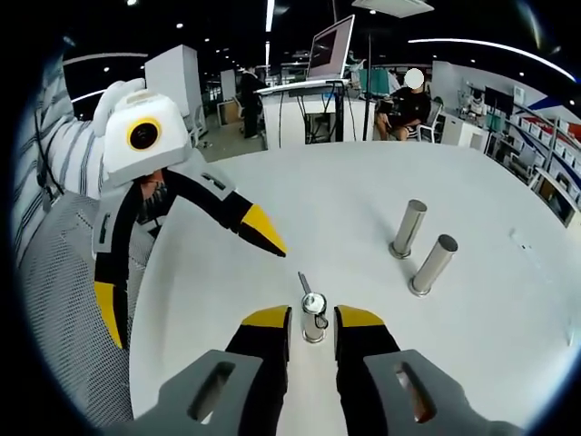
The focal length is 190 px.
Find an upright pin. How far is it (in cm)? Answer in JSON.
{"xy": [315, 330], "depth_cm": 11.3}
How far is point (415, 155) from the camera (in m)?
0.430
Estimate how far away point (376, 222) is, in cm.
23.8
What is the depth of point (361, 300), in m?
0.158
